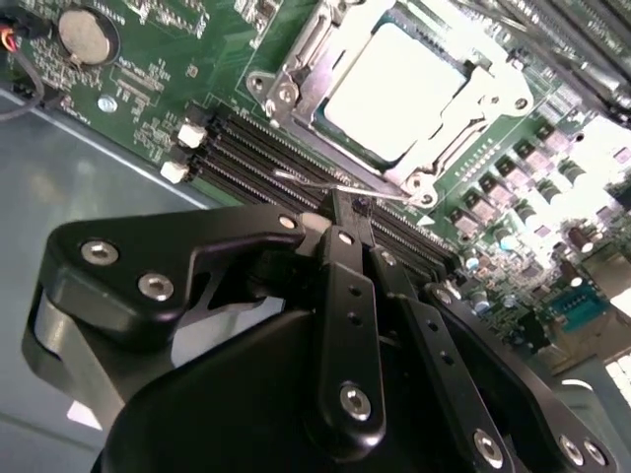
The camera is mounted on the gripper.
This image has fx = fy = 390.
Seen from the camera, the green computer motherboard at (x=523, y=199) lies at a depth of 7 inches.
